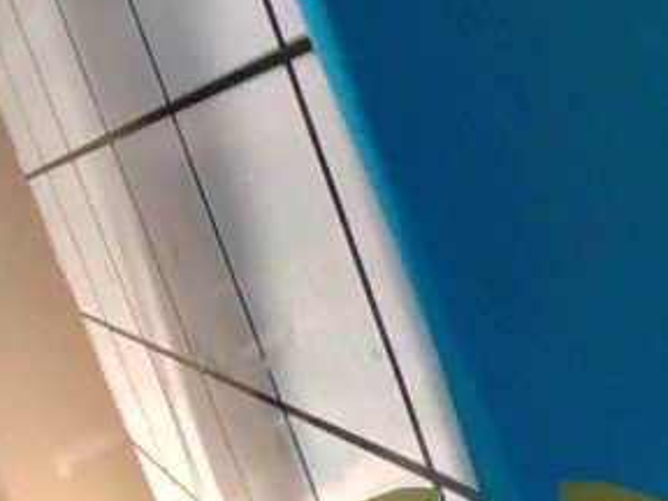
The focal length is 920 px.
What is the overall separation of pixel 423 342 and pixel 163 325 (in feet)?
0.846

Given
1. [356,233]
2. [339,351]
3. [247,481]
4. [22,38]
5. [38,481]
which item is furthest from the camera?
[38,481]

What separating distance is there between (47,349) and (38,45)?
0.342 metres

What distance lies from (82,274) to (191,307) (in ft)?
0.853

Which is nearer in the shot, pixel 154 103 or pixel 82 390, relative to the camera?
pixel 154 103

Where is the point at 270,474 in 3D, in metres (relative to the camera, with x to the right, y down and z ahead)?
(-0.023, 0.084, 0.357)

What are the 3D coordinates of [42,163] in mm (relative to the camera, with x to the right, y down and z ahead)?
(-171, -53, 575)

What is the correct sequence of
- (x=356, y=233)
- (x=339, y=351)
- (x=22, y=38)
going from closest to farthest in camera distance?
1. (x=356, y=233)
2. (x=339, y=351)
3. (x=22, y=38)

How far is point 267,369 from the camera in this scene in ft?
1.000

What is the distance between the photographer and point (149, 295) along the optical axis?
431mm

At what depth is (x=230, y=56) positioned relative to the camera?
0.742ft

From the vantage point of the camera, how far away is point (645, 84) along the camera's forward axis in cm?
10.4

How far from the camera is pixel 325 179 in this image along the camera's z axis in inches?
7.98

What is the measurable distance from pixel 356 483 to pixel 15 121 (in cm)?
42.3

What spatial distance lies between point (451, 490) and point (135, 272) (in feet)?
0.858

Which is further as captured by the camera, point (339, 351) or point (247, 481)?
point (247, 481)

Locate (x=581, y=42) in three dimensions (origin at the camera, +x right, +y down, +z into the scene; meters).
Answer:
(0.031, -0.026, 0.111)

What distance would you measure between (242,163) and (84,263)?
0.351 m

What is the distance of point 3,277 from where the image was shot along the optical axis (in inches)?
28.15

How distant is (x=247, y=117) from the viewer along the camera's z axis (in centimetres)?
23.2

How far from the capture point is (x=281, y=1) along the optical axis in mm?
188

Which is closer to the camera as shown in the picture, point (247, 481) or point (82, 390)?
point (247, 481)

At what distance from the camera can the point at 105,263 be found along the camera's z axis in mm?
507
